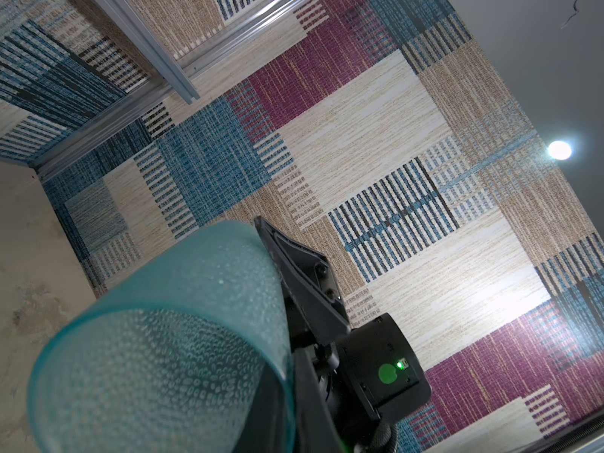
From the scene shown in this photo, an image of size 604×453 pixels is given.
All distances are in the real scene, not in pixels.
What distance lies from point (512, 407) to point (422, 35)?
717mm

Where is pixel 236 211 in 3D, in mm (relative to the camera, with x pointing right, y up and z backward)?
(-144, 31, -542)

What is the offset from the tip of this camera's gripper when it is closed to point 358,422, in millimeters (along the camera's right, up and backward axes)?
(51, -104, -120)

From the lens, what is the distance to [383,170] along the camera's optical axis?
52.9 centimetres

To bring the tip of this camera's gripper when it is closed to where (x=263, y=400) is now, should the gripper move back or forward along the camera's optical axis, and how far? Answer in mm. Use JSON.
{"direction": "back", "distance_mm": 28}

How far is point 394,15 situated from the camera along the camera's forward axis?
527mm

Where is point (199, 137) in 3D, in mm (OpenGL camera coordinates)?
(-228, 185, -545)

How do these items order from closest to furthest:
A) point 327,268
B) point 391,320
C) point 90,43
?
1. point 327,268
2. point 391,320
3. point 90,43

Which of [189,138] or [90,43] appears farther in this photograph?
[189,138]

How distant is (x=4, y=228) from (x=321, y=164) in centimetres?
57.4

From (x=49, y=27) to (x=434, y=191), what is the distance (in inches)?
27.39

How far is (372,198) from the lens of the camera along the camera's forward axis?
1.738 ft

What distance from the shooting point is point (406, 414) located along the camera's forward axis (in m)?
0.218

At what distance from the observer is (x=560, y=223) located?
517 millimetres

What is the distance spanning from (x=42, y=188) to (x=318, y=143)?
591mm

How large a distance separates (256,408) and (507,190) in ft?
2.051

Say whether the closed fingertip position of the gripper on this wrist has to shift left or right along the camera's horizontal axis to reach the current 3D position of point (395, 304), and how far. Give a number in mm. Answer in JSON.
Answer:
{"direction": "right", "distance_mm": 194}

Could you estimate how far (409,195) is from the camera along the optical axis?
52.7cm

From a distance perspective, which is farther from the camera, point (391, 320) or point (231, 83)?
point (231, 83)

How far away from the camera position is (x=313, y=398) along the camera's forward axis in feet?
0.231

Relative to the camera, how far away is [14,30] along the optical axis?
0.327 metres

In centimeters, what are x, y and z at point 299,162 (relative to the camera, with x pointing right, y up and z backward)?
(-0.8, 12.9, -53.6)

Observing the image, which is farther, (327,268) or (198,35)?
(198,35)

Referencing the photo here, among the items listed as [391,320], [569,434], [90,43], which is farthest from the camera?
[569,434]

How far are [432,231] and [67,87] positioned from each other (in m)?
0.741

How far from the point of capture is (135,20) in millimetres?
330

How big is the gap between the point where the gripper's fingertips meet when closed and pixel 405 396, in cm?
17.1
